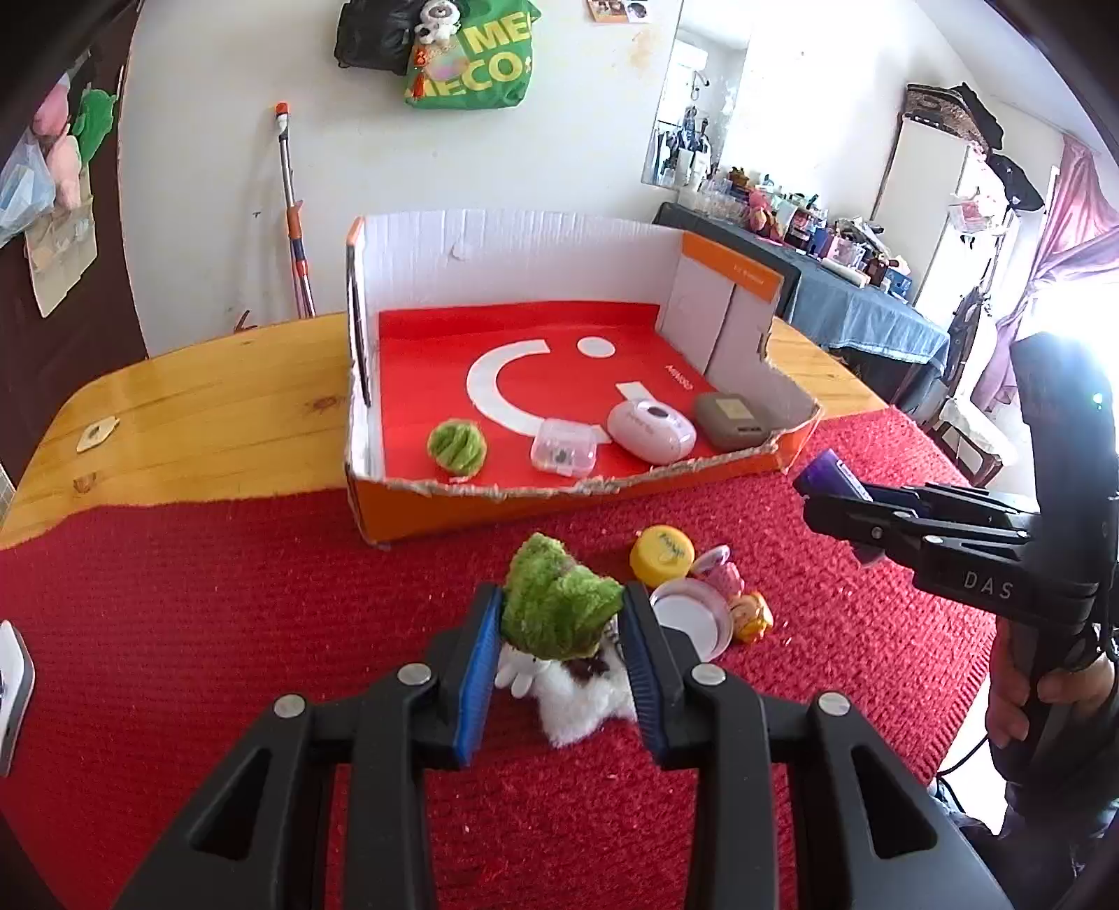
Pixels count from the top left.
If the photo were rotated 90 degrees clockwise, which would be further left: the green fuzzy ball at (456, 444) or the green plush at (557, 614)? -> The green plush
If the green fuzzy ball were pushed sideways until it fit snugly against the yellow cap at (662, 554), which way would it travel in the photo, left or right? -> Right
